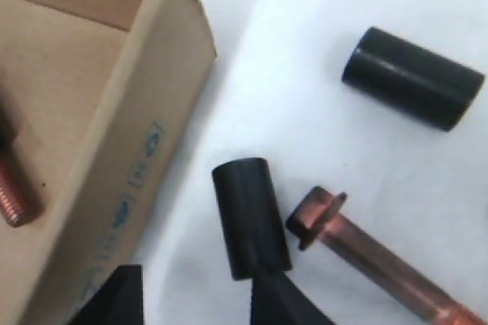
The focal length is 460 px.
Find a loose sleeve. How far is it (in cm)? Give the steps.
Position in the image: (249, 217)
Edge pixels: (221, 223), (279, 212)
Span in the image = sqrt((279 - 221)^2 + (223 - 212)^2) = 59 px
True span ≈ 1.7 cm
Depth = focal length * true span / span in the image = 460 * 1.7 / 59 = 13.3 cm
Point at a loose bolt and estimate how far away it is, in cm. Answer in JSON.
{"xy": [386, 271], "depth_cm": 11.9}
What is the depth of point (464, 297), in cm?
12.2
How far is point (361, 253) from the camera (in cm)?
12.1
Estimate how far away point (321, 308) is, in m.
0.129
